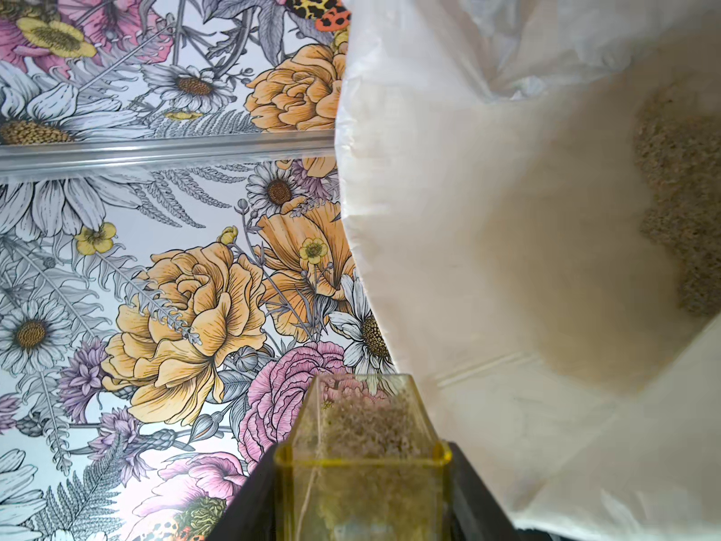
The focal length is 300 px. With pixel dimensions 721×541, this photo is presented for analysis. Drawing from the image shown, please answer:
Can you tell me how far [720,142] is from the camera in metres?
0.196

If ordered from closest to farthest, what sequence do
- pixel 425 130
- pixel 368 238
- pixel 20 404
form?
pixel 425 130
pixel 368 238
pixel 20 404

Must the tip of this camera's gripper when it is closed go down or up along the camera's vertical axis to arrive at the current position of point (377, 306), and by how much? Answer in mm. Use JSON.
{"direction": "up", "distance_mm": 27}

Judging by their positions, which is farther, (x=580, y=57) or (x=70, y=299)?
(x=70, y=299)

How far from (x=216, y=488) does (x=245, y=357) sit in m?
0.245

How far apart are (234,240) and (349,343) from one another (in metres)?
0.323

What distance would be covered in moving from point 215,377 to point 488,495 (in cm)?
64.0

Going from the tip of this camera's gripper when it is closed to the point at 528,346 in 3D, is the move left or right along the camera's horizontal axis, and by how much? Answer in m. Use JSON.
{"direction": "right", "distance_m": 0.119}

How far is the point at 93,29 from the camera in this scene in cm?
35.4

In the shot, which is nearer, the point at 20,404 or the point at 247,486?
the point at 247,486

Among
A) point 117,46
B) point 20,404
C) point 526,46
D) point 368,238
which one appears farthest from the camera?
point 20,404

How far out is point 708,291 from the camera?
0.742 ft

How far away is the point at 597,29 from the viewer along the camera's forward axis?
0.583 feet

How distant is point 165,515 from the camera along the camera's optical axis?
0.560m

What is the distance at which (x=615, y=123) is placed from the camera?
233 mm

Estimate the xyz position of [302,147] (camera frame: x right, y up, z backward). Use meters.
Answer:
(-0.126, 0.246, -0.664)

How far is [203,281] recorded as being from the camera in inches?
23.84

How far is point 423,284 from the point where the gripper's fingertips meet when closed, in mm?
162

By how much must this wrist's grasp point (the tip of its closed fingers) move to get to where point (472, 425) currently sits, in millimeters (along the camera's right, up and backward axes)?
(64, -31, -81)

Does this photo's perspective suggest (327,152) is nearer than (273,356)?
No

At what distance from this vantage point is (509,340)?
0.216 metres

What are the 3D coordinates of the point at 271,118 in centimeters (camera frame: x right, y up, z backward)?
(-16.9, 26.7, -58.7)

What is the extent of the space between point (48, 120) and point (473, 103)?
2.052 ft

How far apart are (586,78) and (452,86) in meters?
0.095

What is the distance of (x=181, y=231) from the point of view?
0.599m

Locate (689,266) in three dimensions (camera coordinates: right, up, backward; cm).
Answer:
(25.4, 0.3, -23.3)

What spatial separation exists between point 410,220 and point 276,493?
0.217 metres
